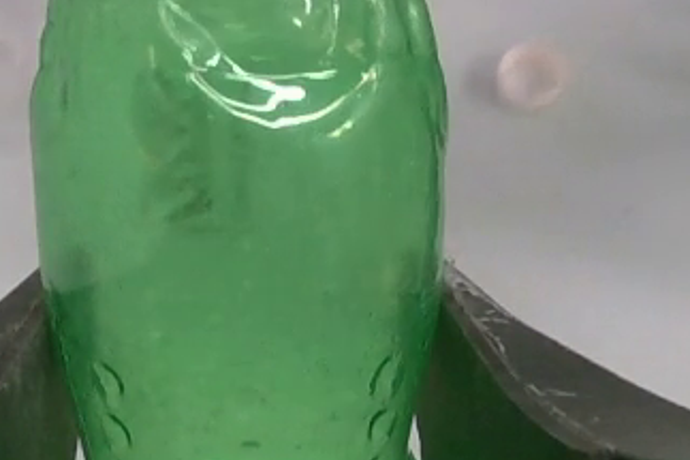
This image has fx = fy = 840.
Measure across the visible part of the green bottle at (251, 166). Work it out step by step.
Physical size ≈ 5.4 cm
Edges: (35, 166), (441, 166)
Apparent size = 441 - 35 = 406 px
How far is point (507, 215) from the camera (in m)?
0.380
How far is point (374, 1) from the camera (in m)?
0.103
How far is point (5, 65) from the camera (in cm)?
45.5
